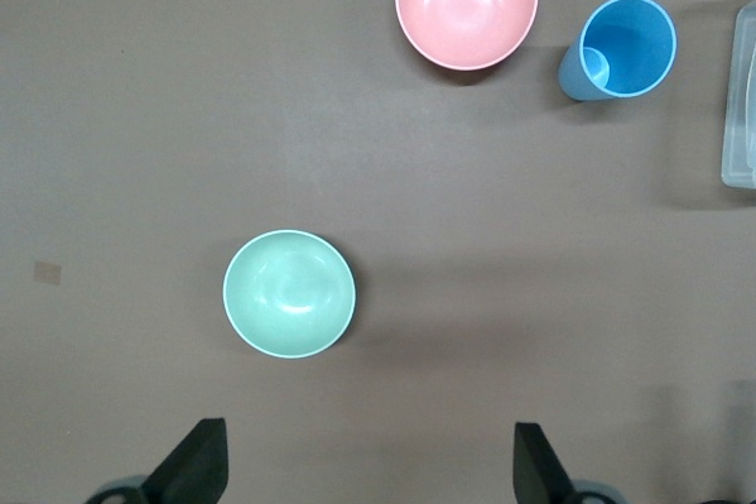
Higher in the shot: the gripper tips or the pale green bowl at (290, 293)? the pale green bowl at (290, 293)
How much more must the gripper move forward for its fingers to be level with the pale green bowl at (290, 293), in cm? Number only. 38.5
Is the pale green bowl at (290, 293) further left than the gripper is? yes
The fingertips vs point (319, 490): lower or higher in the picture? higher
